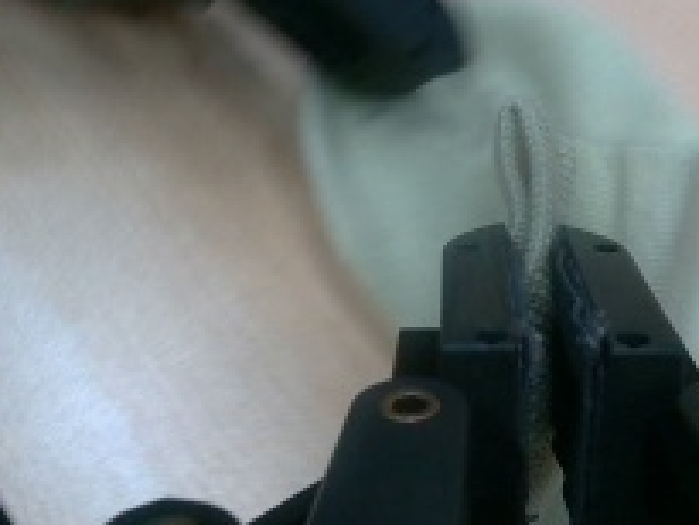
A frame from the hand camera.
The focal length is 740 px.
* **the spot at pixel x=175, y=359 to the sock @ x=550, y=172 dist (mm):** 78
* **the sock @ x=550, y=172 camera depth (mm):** 113
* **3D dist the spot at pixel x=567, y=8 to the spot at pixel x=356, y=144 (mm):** 63
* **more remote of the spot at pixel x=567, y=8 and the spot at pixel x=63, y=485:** spot at pixel x=567, y=8
